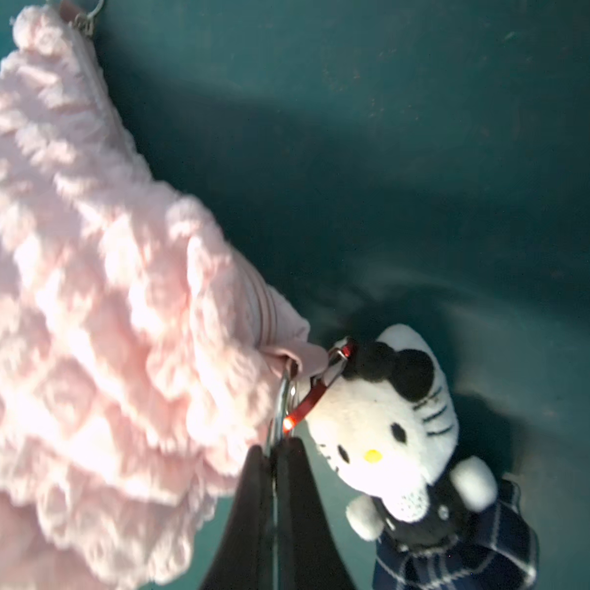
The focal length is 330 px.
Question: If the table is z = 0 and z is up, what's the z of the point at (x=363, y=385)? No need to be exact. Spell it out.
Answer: three centimetres

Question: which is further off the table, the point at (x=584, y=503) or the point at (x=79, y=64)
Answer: the point at (x=79, y=64)

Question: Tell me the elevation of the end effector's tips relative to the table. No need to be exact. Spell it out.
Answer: eight centimetres

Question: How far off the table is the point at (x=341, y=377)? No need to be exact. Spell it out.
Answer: three centimetres

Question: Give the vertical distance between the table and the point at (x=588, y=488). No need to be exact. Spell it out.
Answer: zero centimetres

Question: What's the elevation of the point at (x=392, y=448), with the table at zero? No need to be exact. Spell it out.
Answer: three centimetres

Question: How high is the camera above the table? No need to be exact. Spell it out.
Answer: sixteen centimetres

